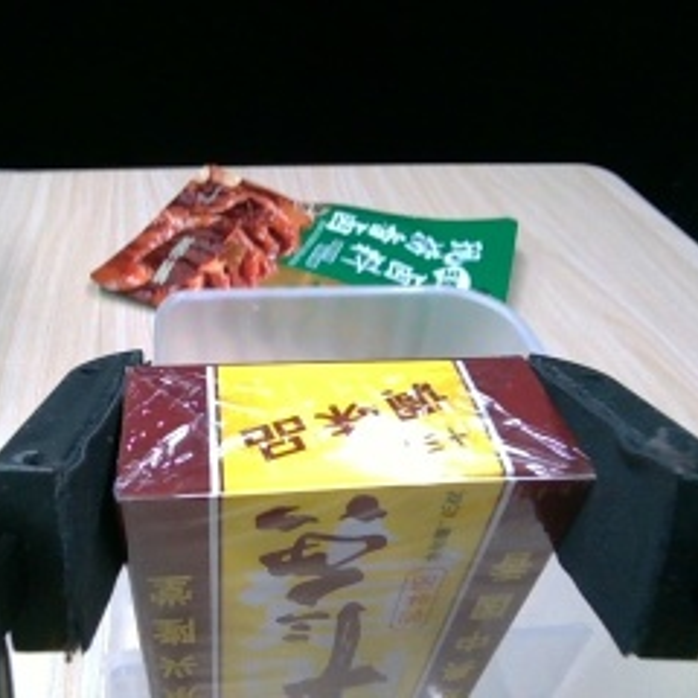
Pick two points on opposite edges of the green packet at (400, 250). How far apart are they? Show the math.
Real span ≈ 12.8 cm
Opposite edges: (303, 244), (512, 257)
Span in the image = √((512 − 303)² + (257 − 244)²) = 209 px
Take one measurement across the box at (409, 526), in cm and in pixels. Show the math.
Real span ≈ 5.7 cm
Opposite edges: (127, 534), (569, 522)
Span in the image = √((569 − 127)² + (534 − 522)²) = 442 px
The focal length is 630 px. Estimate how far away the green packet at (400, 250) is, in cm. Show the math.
Depth = focal length × real span / span in the image = 630 × 12.8 / 209 = 38.6 cm
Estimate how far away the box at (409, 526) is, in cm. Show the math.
Depth = focal length × real span / span in the image = 630 × 5.7 / 442 = 8.1 cm
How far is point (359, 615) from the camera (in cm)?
9.1
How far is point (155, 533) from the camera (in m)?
0.075
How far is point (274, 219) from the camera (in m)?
0.419
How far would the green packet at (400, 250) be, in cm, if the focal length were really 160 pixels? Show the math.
Depth = focal length × real span / span in the image = 160 × 12.8 / 209 = 9.8 cm
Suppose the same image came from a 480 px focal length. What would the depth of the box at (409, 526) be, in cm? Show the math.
Depth = focal length × real span / span in the image = 480 × 5.7 / 442 = 6.2 cm
